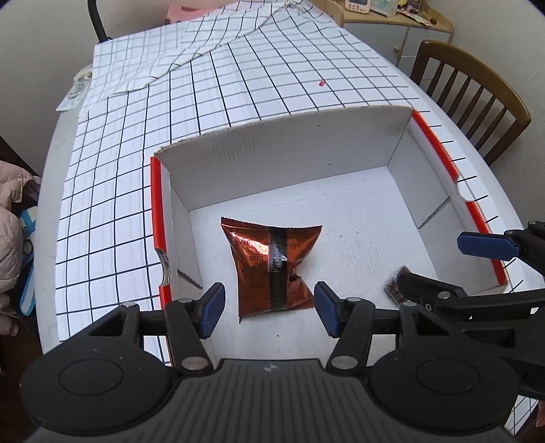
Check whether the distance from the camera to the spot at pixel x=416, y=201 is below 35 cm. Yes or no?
Yes.
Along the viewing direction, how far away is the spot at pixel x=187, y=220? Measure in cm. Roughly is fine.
29 cm.
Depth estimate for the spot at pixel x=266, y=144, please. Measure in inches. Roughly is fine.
10 in.
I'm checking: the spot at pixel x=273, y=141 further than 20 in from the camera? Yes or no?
No.
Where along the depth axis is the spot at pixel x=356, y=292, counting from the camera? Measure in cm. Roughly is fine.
26 cm.
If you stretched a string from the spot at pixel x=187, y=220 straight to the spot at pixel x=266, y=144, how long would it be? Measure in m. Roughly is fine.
0.13 m.
